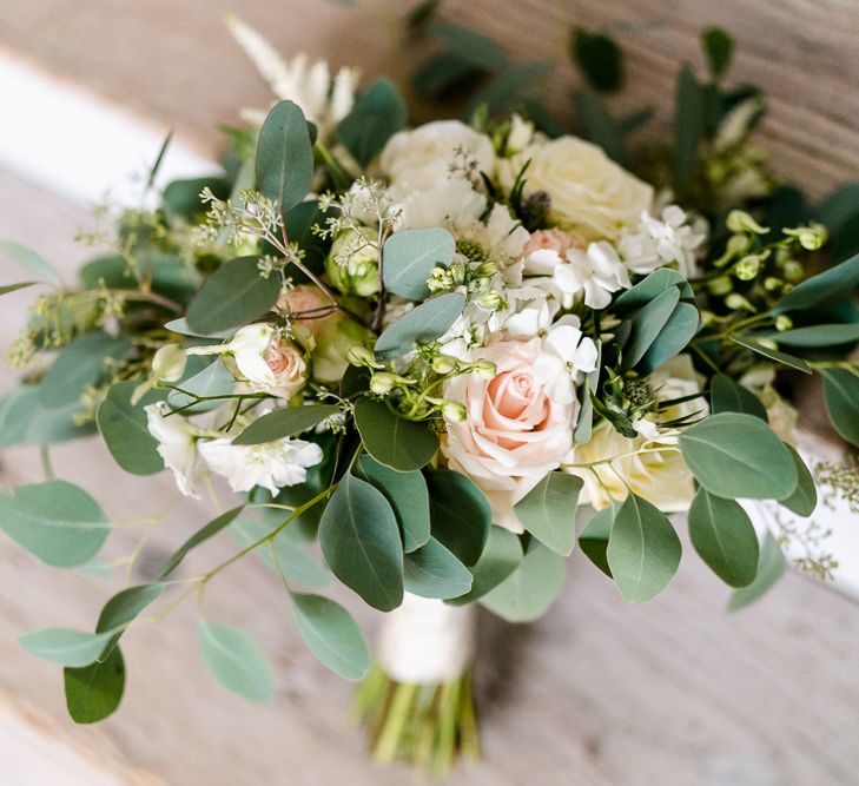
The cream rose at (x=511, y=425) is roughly five centimetres across.
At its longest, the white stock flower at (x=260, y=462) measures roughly four centimetres.
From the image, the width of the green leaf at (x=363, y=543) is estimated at three centimetres.
